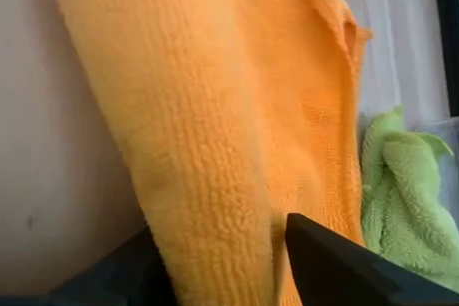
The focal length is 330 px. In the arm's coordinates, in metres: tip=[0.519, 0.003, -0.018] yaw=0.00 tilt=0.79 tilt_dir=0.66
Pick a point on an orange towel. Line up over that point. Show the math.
Orange towel: at (217, 261)
Where the gripper would land: (238, 226)
Offset right in the picture: about -0.029 m
Offset up in the picture: about -0.005 m
Picture right, in the arm's axes = (cos(yaw), sin(yaw)) = (cos(0.00), sin(0.00)) = (1.000, 0.000)
Picture up, in the arm's axes = (-sin(yaw), cos(yaw)) = (0.000, 1.000)
Move = offset right * picture right + offset up * picture up = -0.029 * (1.000, 0.000) + (-0.005) * (0.000, 1.000) = (-0.029, -0.005) m
Target = tip + move = (0.519, 0.003) + (-0.029, -0.005) = (0.490, -0.002) m
Length of the move = sqrt((-0.029)^2 + (-0.005)^2) = 0.029 m
Lined up to begin with (within 0.02 m)? 0.029 >= 0.02, so no
